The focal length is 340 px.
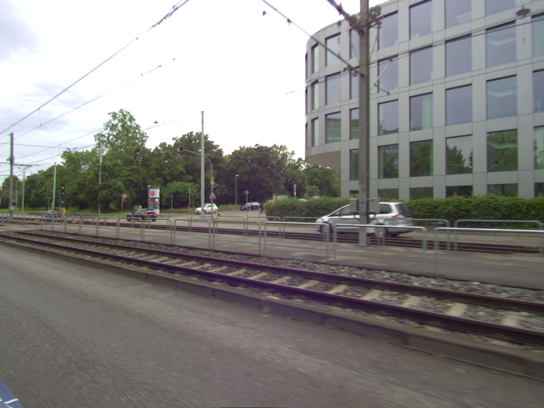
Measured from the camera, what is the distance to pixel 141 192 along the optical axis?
62.9 meters

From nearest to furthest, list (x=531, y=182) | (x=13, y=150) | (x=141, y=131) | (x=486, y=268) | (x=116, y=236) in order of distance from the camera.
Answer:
1. (x=486, y=268)
2. (x=116, y=236)
3. (x=531, y=182)
4. (x=13, y=150)
5. (x=141, y=131)

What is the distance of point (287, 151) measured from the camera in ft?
253

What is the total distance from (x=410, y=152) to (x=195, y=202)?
3868cm

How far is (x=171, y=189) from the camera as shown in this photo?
54.0 meters

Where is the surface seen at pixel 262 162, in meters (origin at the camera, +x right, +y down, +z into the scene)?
(-1.98, -8.30, 70.26)

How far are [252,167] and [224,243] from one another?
56762 millimetres

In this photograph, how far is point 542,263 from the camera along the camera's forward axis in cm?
746

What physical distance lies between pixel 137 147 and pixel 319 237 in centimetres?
6118

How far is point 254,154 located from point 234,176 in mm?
6794

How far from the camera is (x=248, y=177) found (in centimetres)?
6852

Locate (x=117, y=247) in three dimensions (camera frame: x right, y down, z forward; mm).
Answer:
(-5748, 1569, 12281)

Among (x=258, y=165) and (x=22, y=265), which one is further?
(x=258, y=165)

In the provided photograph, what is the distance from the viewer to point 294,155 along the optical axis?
78.6 meters

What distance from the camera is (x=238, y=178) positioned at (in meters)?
69.4

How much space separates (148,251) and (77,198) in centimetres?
5855

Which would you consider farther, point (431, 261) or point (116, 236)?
point (116, 236)

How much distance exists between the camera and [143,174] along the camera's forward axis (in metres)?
55.8

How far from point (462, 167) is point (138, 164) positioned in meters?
46.6

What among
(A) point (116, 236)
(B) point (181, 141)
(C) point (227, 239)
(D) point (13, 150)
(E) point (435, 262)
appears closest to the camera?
(E) point (435, 262)

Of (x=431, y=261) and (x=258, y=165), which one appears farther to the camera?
(x=258, y=165)

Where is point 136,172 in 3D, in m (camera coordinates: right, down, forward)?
(-22.79, -5.06, 55.79)

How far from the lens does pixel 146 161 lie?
60198 millimetres
